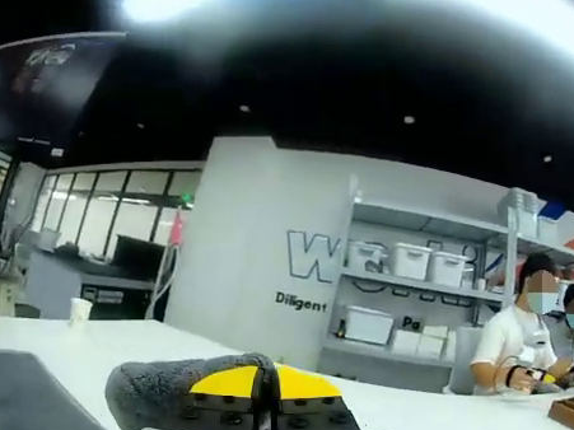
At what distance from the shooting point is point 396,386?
6.757 feet

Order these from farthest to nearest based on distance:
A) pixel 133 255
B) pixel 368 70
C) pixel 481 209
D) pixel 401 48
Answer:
pixel 133 255 > pixel 481 209 > pixel 368 70 > pixel 401 48

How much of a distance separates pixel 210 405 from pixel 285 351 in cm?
265.4

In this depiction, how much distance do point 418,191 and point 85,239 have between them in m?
5.196

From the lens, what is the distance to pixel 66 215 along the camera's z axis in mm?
4179

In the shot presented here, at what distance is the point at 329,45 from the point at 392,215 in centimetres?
146.3

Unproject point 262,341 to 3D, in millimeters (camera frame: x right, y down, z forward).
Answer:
(-222, 1253, 2462)

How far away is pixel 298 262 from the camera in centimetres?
265.7

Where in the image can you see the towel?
[169,393]

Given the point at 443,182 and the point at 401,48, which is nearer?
the point at 401,48

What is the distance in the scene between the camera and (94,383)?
1.115 ft

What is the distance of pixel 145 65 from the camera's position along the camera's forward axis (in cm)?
199.4

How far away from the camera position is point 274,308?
2554mm

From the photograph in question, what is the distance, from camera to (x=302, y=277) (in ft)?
8.543

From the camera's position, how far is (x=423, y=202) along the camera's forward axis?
258.2 cm

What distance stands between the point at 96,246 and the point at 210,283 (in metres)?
2.754

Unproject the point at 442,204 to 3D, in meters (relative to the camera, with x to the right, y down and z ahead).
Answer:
(1.655, -0.155, 2.534)

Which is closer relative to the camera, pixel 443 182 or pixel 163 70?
pixel 163 70
